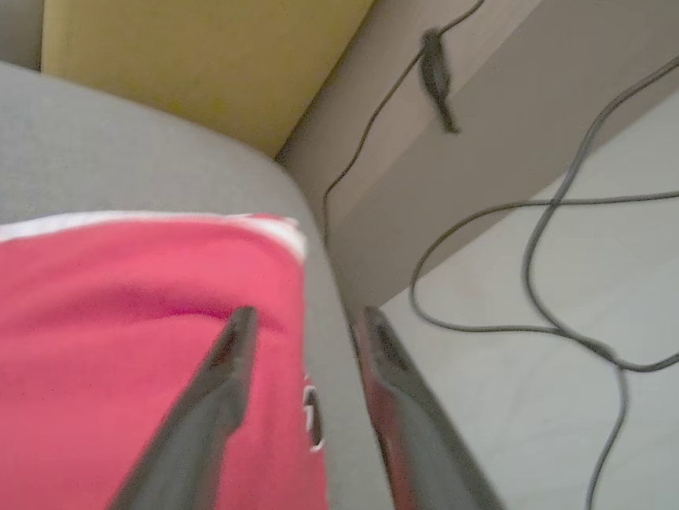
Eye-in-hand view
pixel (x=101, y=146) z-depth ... 30.1 centimeters.
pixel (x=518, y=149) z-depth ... 48.4 centimeters.
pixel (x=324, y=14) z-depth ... 46.3 centimeters.
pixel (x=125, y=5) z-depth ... 37.6 centimeters.
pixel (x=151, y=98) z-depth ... 46.3 centimeters.
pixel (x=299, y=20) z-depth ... 45.6 centimeters.
